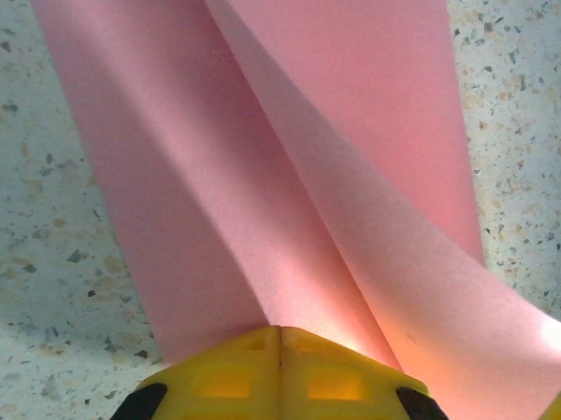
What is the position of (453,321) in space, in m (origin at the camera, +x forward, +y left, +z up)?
(0.110, -0.052, -0.034)

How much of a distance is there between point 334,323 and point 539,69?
102mm

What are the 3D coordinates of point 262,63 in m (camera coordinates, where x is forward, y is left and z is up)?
(0.086, 0.004, 0.035)

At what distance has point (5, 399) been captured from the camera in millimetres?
74

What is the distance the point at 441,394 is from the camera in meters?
0.113

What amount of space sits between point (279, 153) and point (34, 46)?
0.055 meters

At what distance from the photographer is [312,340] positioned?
8.2cm

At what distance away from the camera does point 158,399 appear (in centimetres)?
6.0

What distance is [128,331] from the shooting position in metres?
0.081

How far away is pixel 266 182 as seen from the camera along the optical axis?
0.088 m

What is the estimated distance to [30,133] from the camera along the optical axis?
7.1 centimetres

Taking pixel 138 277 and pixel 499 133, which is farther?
pixel 499 133

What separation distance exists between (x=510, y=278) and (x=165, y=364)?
109mm

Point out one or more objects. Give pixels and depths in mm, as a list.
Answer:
- paper (284, 169): 89 mm

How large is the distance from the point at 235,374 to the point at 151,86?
0.062m

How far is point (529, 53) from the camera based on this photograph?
0.113 meters

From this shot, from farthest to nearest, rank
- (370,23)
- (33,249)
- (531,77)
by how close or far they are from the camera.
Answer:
1. (531,77)
2. (370,23)
3. (33,249)

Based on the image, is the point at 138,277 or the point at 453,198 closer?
the point at 138,277
